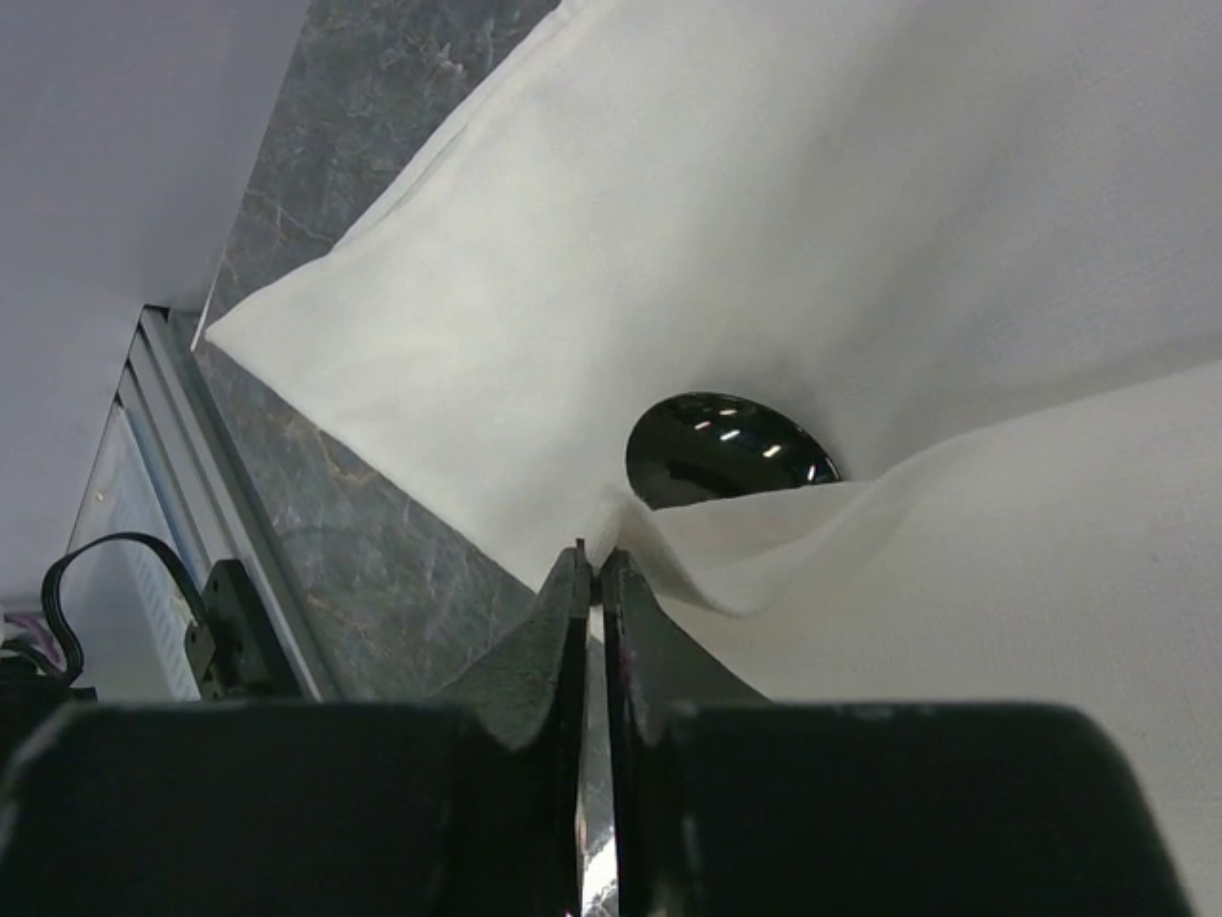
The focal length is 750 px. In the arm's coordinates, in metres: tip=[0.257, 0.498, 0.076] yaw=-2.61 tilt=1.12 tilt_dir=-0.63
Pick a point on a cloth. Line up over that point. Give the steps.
Cloth: pixel (909, 224)
Going straight down, the gripper lands at: (743, 558)
Error right in the picture ≈ 0.048 m
Error up in the picture ≈ 0.075 m
Picture right, in the arm's axes = (cos(yaw), sin(yaw)) = (cos(-2.61), sin(-2.61)) = (-0.862, -0.507)
Picture up, in the arm's axes = (-sin(yaw), cos(yaw)) = (0.507, -0.862)
Move = error right × picture right + error up × picture up = 0.048 × (-0.862, -0.507) + 0.075 × (0.507, -0.862) = (-0.003, -0.089) m
New position = tip + move = (0.257, 0.498) + (-0.003, -0.089) = (0.254, 0.409) m
Distance to move = √((-0.003)² + (-0.089)²) = 0.089 m
Lined up to begin with (within 0.02 m)? 0.089 ≥ 0.02, so no
